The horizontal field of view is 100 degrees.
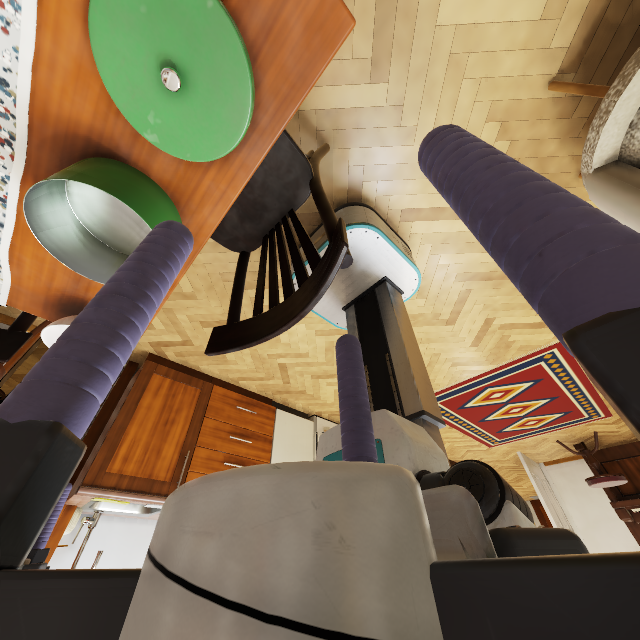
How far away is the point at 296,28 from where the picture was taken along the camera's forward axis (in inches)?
11.30

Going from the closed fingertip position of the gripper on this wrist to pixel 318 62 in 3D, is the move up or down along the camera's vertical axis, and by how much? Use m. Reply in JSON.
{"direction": "up", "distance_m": 0.262}

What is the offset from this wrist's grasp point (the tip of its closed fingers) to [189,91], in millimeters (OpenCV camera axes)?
(-150, -232, 172)

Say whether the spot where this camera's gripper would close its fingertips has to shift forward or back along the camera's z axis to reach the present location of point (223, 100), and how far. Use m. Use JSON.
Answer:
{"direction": "forward", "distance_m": 0.179}

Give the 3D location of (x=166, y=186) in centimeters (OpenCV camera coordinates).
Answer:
(-23.0, -20.0, 40.1)

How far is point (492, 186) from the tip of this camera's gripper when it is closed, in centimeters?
8.7

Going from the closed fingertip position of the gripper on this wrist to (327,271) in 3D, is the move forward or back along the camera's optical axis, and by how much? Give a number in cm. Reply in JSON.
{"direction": "forward", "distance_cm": 33.9}

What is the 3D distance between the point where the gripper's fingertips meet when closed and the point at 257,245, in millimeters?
737

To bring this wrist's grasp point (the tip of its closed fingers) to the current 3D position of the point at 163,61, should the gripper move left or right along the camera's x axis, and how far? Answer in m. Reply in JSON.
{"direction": "left", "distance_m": 0.169}

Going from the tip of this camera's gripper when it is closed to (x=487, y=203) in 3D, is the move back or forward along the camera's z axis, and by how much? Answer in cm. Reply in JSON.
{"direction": "back", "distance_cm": 7.8}

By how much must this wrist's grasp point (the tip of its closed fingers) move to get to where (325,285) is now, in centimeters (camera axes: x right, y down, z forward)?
(1.1, -3.0, 34.8)

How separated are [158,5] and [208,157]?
13.3 cm

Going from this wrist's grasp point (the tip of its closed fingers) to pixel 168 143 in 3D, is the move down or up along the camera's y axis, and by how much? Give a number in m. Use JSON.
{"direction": "up", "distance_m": 0.197}

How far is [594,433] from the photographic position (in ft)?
10.237

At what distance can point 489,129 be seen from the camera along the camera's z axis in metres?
0.997

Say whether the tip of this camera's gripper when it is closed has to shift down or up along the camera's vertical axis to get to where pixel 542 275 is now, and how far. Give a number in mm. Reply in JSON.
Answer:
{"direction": "down", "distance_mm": 25}

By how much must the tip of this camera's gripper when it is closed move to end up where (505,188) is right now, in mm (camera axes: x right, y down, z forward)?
(40, 5, -81)

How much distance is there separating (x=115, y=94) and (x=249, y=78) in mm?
159

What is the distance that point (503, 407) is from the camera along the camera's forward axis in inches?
105.33

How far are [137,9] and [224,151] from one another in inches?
5.29
